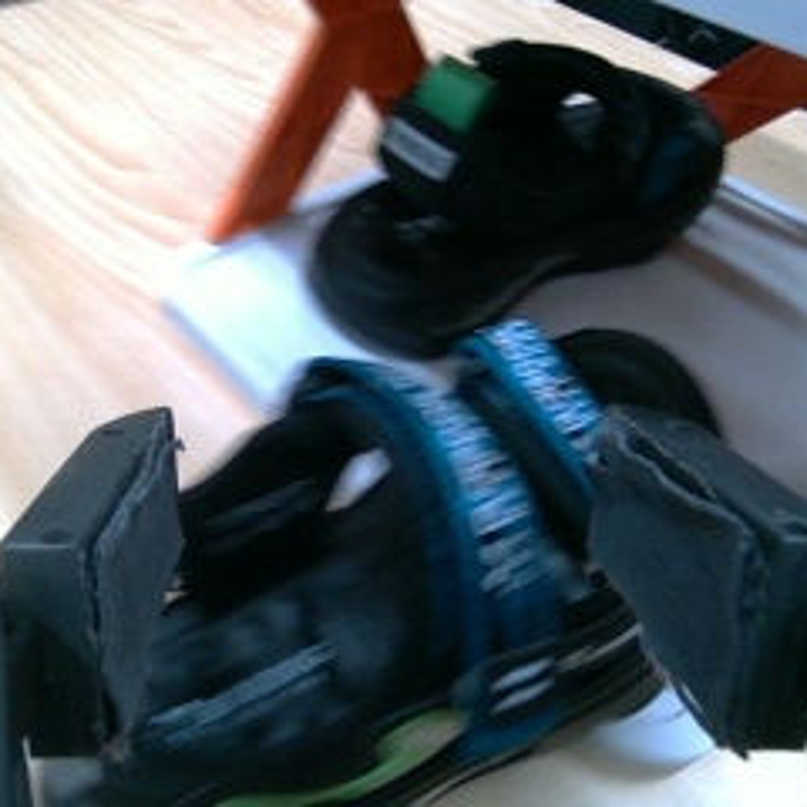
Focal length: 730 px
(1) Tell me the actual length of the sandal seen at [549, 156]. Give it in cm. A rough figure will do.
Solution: End to end, the sandal seen at [549, 156] spans about 16 cm.
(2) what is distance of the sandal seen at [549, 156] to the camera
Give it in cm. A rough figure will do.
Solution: In this image, the depth of the sandal seen at [549, 156] is roughly 25 cm.
